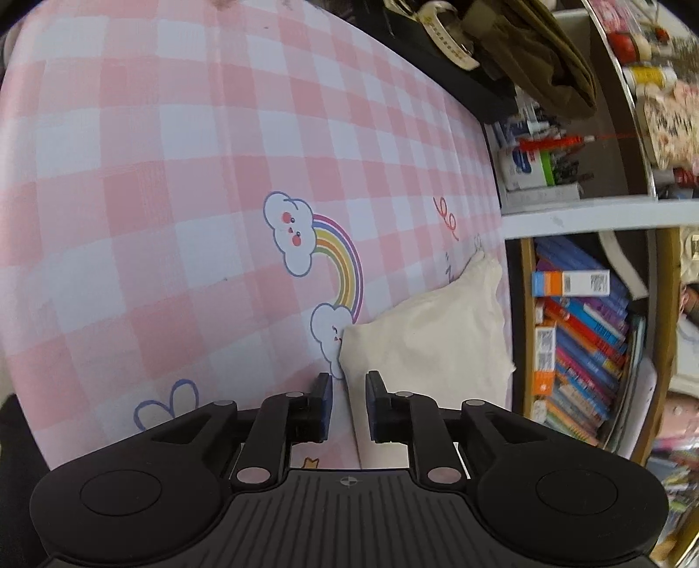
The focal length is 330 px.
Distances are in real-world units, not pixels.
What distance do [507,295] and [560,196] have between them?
0.216m

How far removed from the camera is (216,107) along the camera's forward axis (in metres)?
0.111

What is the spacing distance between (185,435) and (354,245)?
13.5 cm

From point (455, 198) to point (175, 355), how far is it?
0.301 metres

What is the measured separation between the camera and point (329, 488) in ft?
0.185

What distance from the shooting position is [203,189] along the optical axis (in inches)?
4.34

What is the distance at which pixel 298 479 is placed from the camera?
2.31 inches

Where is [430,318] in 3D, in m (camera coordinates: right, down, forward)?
(0.060, 0.014, 0.240)

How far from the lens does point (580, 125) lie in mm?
451

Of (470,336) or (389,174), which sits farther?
(470,336)

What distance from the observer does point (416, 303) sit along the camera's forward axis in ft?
0.750

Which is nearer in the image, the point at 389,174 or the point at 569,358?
the point at 389,174

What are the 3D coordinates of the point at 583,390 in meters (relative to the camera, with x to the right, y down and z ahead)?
(0.472, 0.184, 0.518)

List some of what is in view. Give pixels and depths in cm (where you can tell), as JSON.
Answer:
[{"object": "pink checked sheet", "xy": [175, 219], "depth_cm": 10.2}, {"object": "bookshelf", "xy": [577, 350], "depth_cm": 52.3}, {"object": "cream cloth", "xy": [437, 345]}]

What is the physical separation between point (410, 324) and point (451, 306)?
7.4cm

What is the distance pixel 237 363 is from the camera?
0.400 feet

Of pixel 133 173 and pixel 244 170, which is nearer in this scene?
pixel 133 173

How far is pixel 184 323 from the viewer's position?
105 mm
